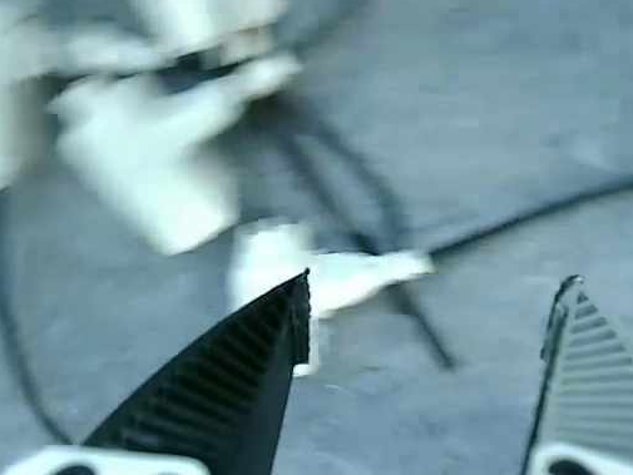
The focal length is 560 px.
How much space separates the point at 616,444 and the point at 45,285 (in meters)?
0.208

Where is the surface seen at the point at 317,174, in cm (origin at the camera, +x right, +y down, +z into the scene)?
(0.0, -2.2, 19.5)

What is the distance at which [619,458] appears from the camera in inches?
3.03

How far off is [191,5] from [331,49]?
0.151ft

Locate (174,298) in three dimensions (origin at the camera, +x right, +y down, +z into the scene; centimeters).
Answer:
(-5.6, 2.4, 22.7)

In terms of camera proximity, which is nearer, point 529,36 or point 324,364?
point 529,36

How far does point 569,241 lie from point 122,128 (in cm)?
15.7

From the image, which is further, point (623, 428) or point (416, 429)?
point (416, 429)

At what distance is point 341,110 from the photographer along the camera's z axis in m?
0.184

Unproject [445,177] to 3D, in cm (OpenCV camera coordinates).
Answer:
(4.5, -2.1, 19.4)

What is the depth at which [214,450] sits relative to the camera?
85mm

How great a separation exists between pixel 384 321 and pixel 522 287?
0.055 metres

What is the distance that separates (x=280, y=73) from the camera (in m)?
0.163

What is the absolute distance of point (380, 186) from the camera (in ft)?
0.646

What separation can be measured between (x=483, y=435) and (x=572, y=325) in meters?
0.170

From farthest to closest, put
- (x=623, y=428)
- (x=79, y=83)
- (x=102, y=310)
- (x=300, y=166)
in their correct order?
(x=102, y=310), (x=300, y=166), (x=79, y=83), (x=623, y=428)

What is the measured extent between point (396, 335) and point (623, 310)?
8.9cm

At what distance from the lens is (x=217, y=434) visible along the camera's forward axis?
0.289 ft

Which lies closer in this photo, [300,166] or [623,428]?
[623,428]

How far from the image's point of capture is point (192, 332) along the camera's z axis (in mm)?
235

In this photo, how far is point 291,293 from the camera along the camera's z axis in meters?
0.127

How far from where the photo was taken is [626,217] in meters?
0.199

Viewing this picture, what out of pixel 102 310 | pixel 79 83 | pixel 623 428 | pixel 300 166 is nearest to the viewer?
pixel 623 428
